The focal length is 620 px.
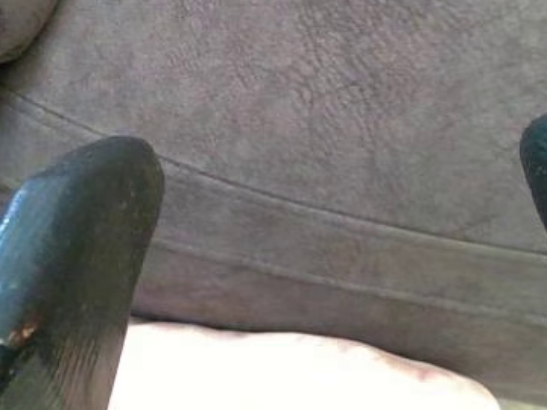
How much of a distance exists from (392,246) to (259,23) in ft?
0.34

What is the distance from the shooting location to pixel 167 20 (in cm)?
24.2

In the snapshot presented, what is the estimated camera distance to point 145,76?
24.1cm

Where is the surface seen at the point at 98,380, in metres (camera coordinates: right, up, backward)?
(-0.021, -0.021, -0.074)

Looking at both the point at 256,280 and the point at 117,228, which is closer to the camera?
the point at 117,228

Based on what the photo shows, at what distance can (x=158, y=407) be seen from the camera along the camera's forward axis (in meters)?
0.30

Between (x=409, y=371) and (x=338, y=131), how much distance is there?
0.389ft

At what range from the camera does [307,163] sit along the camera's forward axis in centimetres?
23.6

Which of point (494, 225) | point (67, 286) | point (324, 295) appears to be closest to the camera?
point (67, 286)

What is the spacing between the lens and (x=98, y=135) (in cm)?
24.6

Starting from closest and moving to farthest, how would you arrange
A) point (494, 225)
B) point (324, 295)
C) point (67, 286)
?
point (67, 286), point (494, 225), point (324, 295)

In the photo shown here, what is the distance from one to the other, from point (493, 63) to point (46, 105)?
177 millimetres

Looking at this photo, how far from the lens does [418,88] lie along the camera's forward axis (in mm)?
225

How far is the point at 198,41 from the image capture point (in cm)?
23.8

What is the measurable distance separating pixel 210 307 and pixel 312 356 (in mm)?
54

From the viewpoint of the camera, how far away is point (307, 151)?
234 millimetres

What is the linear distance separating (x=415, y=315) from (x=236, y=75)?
0.426 ft

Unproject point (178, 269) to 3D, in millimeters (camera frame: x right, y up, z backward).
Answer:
(-43, -29, -281)

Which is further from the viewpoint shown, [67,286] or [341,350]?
[341,350]

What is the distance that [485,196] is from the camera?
23.0cm

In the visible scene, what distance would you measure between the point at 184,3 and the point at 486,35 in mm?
118

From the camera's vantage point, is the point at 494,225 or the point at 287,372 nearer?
the point at 494,225

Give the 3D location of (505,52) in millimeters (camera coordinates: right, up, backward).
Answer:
(84, 56, -221)
